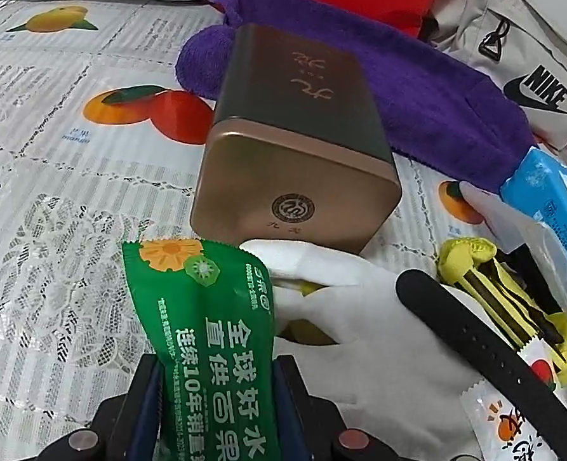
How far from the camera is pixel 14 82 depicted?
0.207 metres

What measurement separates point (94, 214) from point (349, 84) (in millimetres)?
141

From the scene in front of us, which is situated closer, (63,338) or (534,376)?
(63,338)

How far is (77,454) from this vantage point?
6.2 centimetres

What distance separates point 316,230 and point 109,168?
0.109 meters

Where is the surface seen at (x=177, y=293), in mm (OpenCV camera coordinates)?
(-33, 20, 118)

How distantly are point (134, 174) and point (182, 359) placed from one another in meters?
0.116

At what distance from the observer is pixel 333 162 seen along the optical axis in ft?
0.475

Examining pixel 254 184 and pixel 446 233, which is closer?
pixel 254 184

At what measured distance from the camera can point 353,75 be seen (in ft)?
0.655

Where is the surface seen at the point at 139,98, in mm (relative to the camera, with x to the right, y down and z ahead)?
(-89, -87, 229)

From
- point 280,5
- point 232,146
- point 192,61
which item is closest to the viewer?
point 232,146

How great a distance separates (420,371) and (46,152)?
0.209 meters

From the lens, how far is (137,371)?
0.319 feet

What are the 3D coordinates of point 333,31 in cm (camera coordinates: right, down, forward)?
(6.2, -22.0, 39.2)

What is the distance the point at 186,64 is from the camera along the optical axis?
0.231 metres

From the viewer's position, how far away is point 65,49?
0.247 meters

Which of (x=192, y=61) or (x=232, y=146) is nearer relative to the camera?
(x=232, y=146)

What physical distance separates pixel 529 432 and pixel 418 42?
0.421m

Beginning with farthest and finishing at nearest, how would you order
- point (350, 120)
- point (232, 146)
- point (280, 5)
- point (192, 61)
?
point (280, 5) > point (192, 61) > point (350, 120) > point (232, 146)

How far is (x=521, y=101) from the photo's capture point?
45.1 centimetres

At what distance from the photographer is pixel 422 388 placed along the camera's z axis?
0.450 ft

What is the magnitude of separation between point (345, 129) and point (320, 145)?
20 mm
